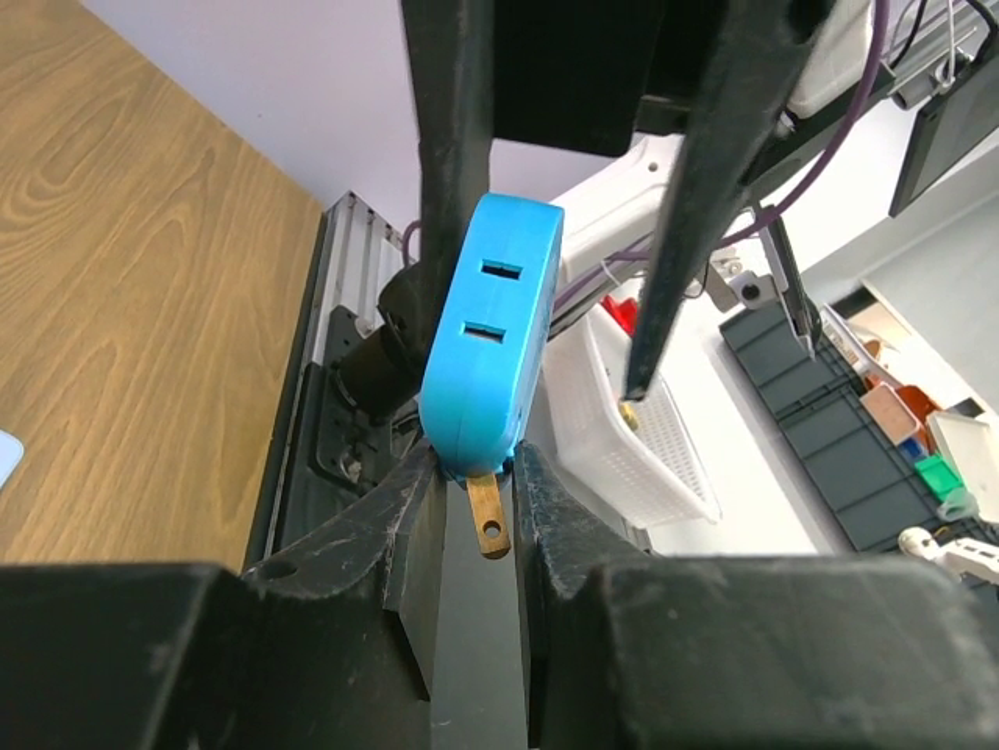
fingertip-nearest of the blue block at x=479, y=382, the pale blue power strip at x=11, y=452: The blue block
